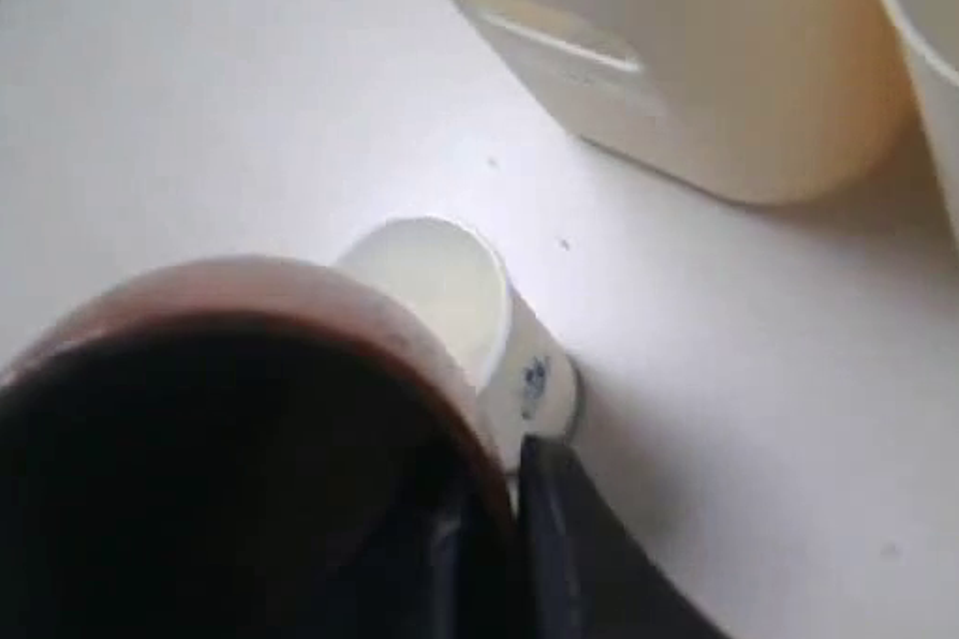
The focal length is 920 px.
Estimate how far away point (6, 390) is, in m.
0.10
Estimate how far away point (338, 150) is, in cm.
45.3
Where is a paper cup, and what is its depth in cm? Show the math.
Pixel: (465, 293)
Opposite edges: (386, 223), (564, 435)
Apparent size = √((564 − 386)² + (435 − 223)²) = 277 px
Physical size ≈ 9.7 cm
Distance from the camera = focal length × physical size / apparent size = 920 × 9.7 / 277 = 32.2 cm
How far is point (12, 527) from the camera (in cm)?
11.5
